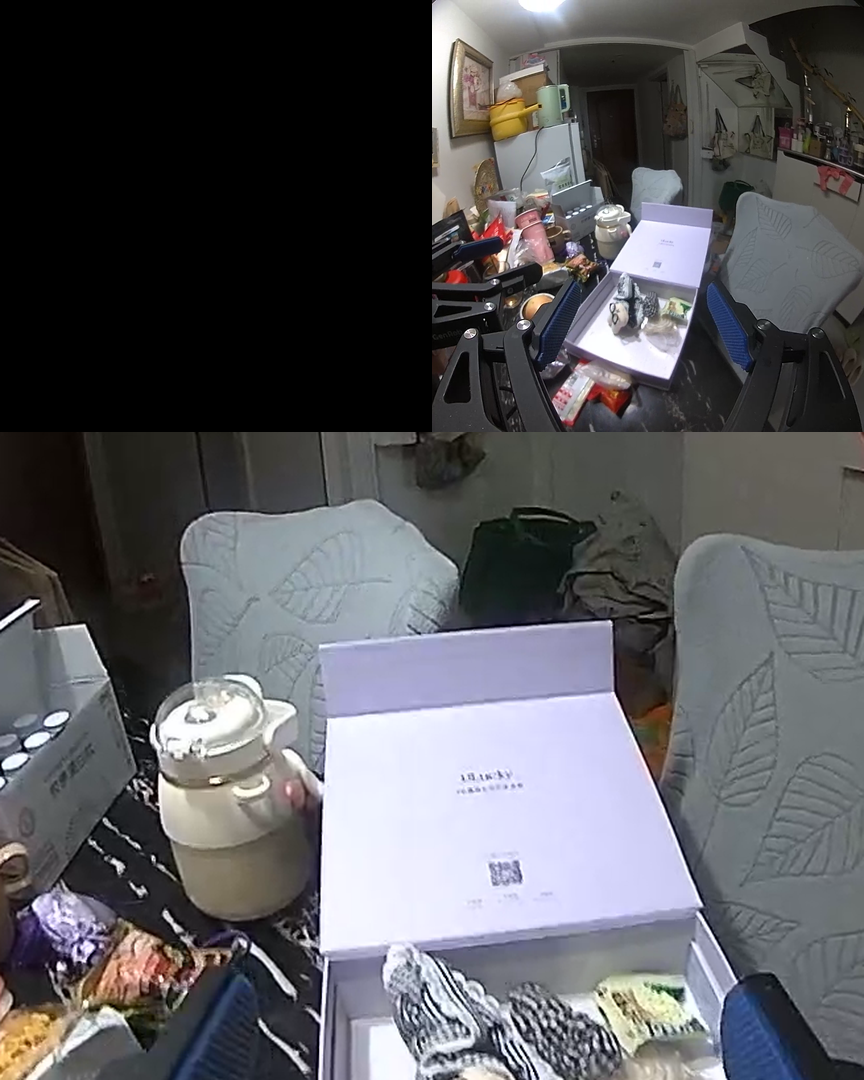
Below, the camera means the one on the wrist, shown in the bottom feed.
What's the grasp width for the cream teapot located at x=227, y=809 in inches? Format: JSON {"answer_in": 4.3}
What's the as-the-crow-flies distance from the green snack packet located at x=650, y=1009 to the rolled checked cloth located at x=566, y=1034 in inches? Format: JSON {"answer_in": 2.9}
Please compute the straight-line distance between the cream teapot located at x=227, y=809 and the cluttered dark desk located at x=272, y=969. [inches] Format: JSON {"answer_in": 4.4}
